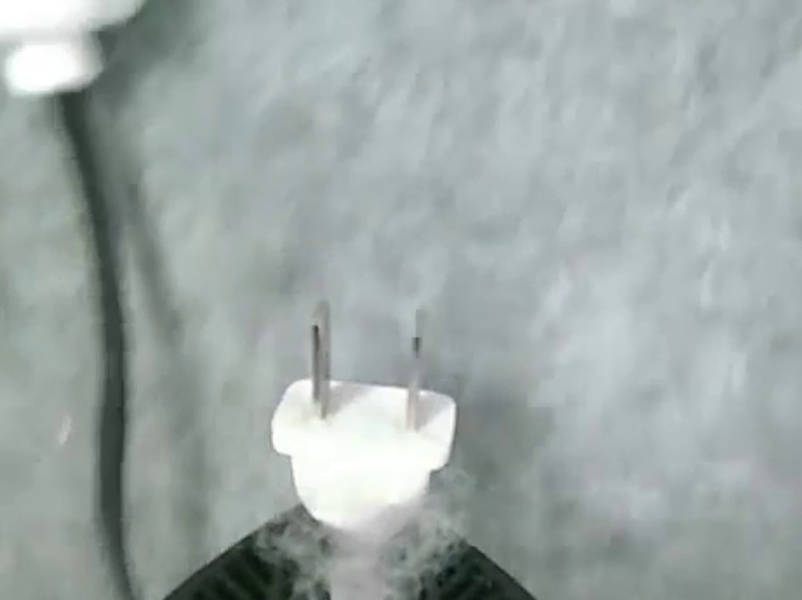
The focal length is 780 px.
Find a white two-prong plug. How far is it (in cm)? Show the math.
Location: (366, 446)
Endpoints: (273, 423), (427, 487)
Size in the image = √((427 − 273)² + (487 − 423)²) = 167 px
Actual size ≈ 2.4 cm
Depth = focal length × actual size ÷ size in the image = 780 × 2.4 ÷ 167 = 11.2 cm
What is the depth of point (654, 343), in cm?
13.1
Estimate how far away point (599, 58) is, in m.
0.113
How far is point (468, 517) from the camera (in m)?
0.150
